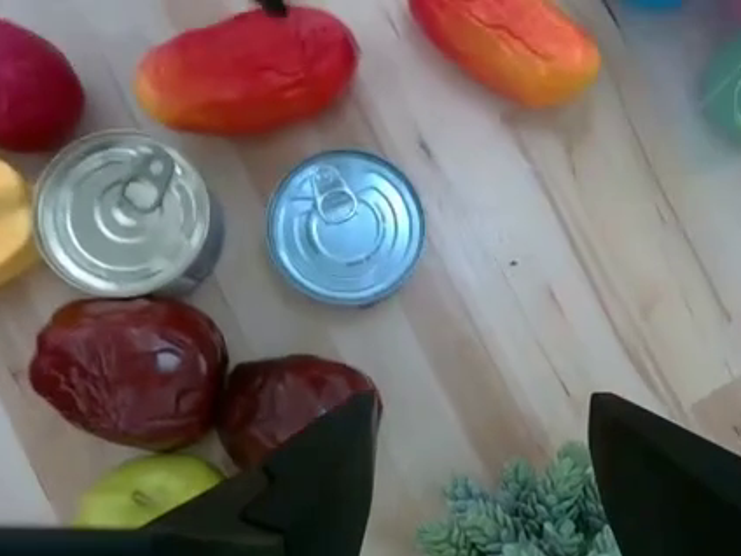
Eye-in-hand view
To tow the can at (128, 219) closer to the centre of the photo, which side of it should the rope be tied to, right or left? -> right
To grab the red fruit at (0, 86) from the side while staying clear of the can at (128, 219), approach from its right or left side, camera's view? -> left
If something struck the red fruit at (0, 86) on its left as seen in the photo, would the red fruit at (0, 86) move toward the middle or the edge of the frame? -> the middle
